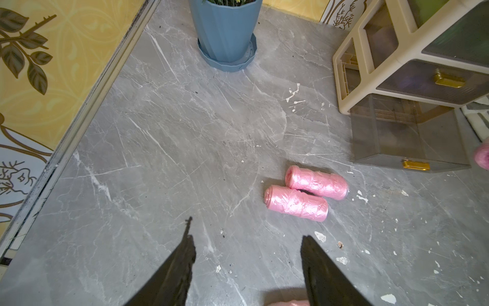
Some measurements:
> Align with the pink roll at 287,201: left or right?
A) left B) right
B) right
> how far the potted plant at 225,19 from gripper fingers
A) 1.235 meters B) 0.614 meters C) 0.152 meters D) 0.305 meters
D) 0.305 meters
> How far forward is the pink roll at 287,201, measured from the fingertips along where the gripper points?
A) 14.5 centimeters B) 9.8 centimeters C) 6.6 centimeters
A) 14.5 centimeters
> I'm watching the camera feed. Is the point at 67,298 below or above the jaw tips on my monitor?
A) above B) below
B) below
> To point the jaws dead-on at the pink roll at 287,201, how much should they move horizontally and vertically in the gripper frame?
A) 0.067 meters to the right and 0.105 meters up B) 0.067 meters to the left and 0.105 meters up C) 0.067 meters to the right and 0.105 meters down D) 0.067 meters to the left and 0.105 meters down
C) 0.067 meters to the right and 0.105 meters down
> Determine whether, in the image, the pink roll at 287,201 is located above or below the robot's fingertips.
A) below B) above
B) above
